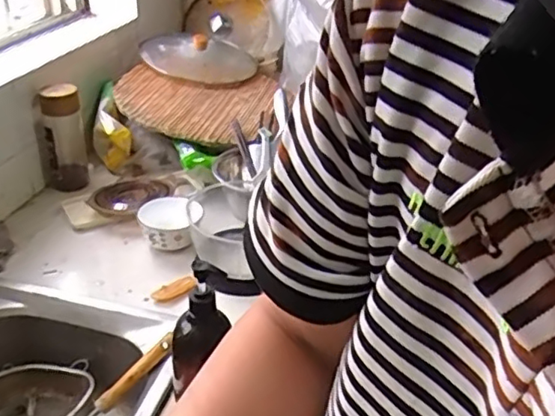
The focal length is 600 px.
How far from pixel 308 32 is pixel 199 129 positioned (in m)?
0.436

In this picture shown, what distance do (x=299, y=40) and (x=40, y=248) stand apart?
78.9 cm

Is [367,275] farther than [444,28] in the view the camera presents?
Yes

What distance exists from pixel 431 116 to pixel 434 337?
93 mm

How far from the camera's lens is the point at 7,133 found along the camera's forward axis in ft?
3.526

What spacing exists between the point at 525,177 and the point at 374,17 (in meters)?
0.114

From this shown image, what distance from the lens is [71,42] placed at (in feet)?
4.658

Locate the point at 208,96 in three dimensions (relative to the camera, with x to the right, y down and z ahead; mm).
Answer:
(-151, -244, 1299)

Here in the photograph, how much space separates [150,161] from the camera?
1.247 meters

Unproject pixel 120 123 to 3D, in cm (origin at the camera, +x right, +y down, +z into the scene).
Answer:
(-32.1, -17.3, 121.0)

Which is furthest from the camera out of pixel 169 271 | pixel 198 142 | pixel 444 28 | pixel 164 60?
pixel 164 60

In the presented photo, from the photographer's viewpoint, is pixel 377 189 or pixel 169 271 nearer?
pixel 377 189

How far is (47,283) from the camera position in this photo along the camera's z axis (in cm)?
92.1

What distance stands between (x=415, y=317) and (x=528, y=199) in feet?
0.297

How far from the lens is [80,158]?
1.216 m

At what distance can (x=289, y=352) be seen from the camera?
0.386 meters

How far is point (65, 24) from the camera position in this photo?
54.77 inches

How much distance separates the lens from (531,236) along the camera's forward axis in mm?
193

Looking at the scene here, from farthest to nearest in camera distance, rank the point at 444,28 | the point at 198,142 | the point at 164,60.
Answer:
the point at 164,60 > the point at 198,142 > the point at 444,28

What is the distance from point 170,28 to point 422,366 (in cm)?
147.5

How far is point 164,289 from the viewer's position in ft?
2.974

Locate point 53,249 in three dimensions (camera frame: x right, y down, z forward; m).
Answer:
(-0.383, 0.071, 0.997)

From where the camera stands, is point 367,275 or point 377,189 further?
point 367,275
